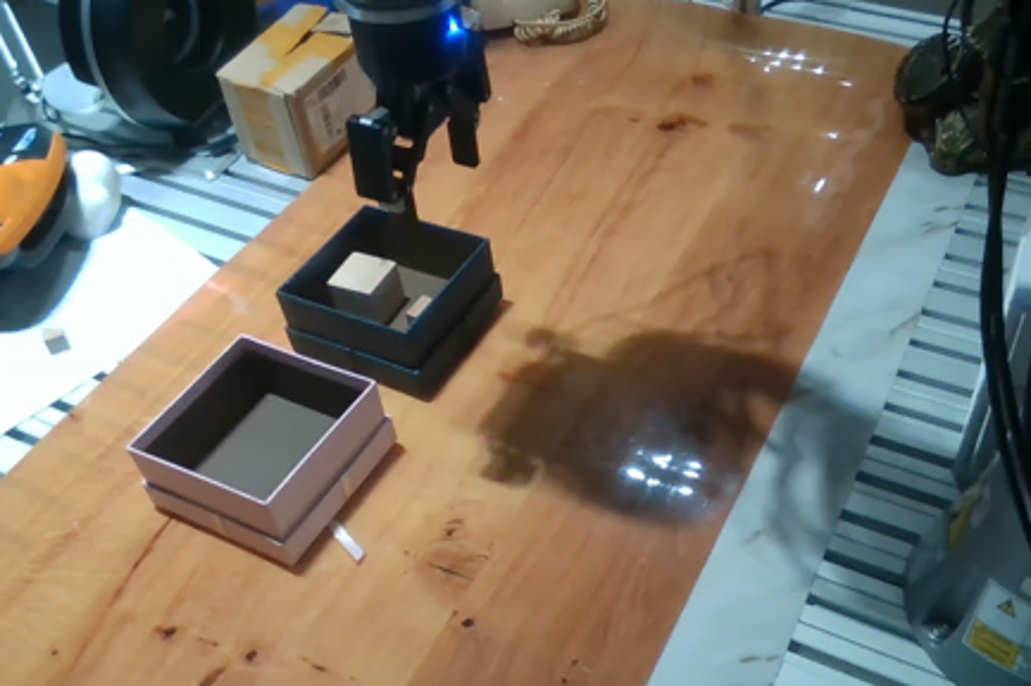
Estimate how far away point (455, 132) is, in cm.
84.2
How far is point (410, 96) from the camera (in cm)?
74.3
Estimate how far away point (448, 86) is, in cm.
76.7
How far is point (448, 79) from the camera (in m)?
0.770
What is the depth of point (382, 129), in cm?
72.2
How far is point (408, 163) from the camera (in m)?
0.763
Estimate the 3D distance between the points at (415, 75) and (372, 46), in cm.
3.2
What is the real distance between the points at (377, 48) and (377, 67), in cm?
1.4
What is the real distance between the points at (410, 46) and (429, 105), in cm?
5.4
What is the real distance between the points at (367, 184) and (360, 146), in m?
0.031
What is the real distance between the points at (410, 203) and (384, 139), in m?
0.066
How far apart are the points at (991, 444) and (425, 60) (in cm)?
44.8
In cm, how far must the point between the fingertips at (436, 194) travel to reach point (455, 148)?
4.5
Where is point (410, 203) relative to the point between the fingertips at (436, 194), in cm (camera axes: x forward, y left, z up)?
-5.1, 1.2, -1.7
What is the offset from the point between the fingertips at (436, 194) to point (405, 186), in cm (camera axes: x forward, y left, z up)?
-6.7, 1.3, -0.9
